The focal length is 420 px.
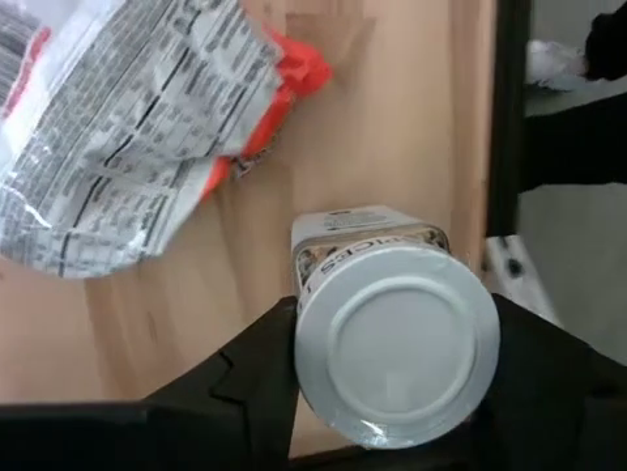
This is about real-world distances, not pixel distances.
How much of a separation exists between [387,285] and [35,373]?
173mm

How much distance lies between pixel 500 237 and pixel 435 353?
0.483 ft

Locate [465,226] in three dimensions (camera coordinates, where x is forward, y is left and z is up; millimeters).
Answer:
(208, -77, 4)

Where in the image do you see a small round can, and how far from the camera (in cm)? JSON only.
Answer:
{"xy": [393, 343], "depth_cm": 8.7}

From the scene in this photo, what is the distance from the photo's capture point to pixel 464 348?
86 millimetres

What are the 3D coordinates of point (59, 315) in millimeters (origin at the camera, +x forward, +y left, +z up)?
(183, 105, -33)

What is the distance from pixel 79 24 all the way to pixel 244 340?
10.8cm

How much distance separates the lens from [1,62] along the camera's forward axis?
0.126 meters

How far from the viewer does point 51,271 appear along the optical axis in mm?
147

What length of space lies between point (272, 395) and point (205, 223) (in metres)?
0.118

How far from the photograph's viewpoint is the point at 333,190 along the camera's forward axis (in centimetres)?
19.2

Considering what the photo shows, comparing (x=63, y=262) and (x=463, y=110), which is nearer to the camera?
(x=63, y=262)

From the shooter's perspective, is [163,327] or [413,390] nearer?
[413,390]

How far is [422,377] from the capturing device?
0.087 m

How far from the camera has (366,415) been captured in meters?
0.088

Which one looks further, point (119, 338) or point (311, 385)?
point (119, 338)

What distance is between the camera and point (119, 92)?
13.1cm

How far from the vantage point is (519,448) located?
0.078m
